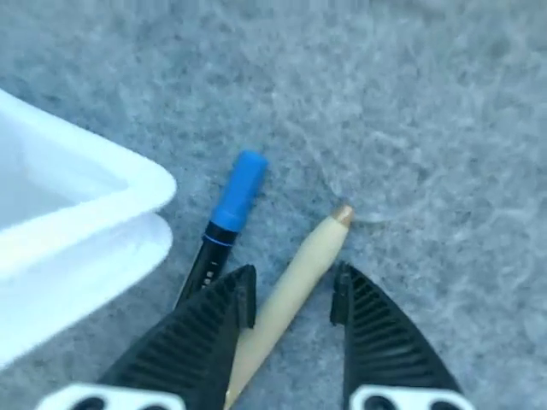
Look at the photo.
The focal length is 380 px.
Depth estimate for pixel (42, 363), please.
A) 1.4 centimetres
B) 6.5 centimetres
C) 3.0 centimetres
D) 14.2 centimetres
D

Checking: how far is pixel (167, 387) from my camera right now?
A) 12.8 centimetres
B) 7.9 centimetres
B

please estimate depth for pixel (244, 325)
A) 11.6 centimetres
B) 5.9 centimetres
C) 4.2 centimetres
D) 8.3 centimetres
A

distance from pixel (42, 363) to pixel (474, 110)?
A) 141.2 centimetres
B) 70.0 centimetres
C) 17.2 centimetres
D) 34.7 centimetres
C

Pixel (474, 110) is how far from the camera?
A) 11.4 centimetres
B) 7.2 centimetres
A

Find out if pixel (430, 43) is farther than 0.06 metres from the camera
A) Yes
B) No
A

